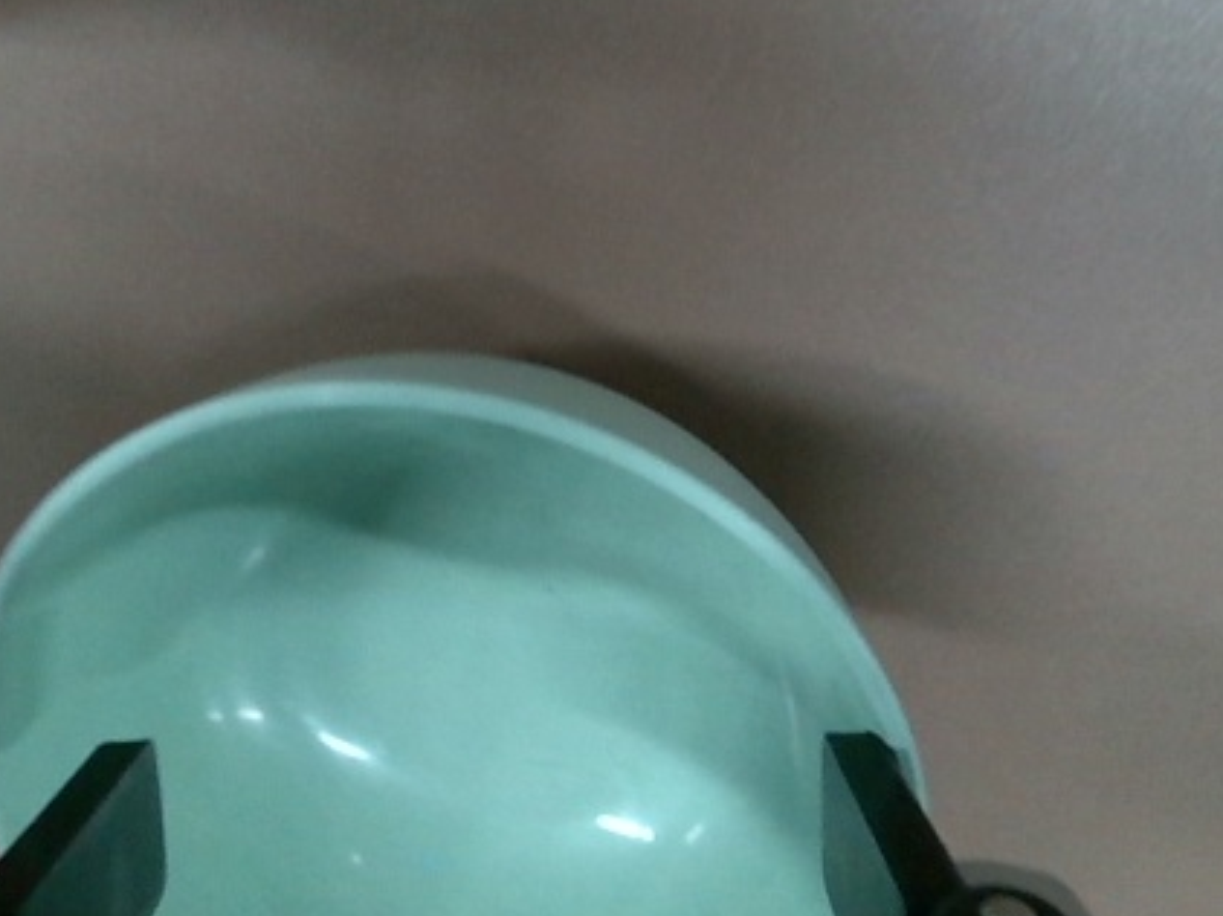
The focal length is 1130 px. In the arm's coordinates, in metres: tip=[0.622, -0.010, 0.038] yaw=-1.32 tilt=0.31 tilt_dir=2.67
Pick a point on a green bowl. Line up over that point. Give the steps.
Green bowl: at (488, 676)
Spot straight below the gripper: (546, 616)
Offset right in the picture ≈ -0.012 m
Offset up in the picture ≈ -0.014 m
Picture right, in the arm's axes = (cos(yaw), sin(yaw)) = (cos(-1.32), sin(-1.32)) = (0.248, -0.969)
Picture up, in the arm's axes = (-sin(yaw), cos(yaw)) = (0.969, 0.248)
Move = offset right × picture right + offset up × picture up = -0.012 × (0.248, -0.969) + (-0.014) × (0.969, 0.248) = (-0.017, 0.008) m
Target = tip + move = (0.622, -0.010) + (-0.017, 0.008) = (0.605, -0.002) m
Length of the move = √((-0.017)² + 0.008²) = 0.019 m
Already lined up (within 0.02 m)? 0.019 < 0.02, so yes
